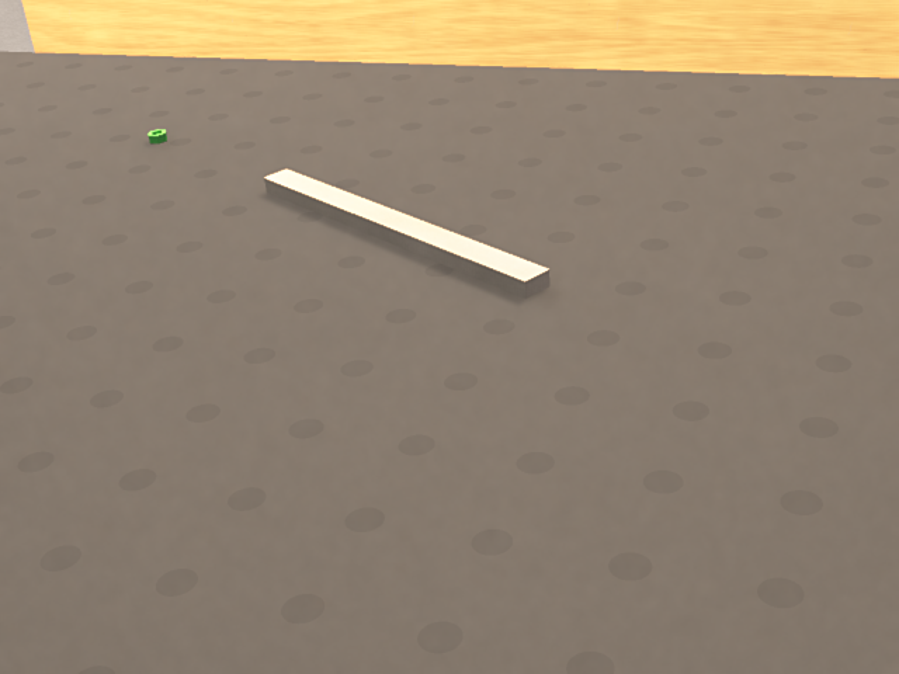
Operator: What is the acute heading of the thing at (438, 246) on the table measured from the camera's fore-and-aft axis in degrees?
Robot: about 39°
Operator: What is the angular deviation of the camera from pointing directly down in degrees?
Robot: about 61°
